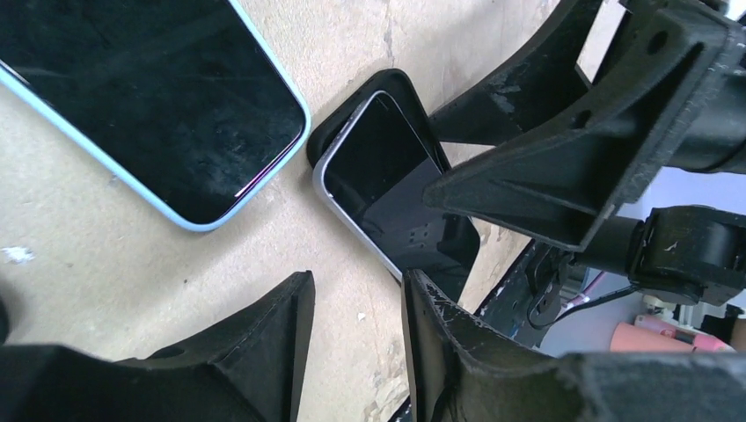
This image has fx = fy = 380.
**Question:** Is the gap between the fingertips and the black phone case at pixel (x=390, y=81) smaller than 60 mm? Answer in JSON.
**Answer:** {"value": false}

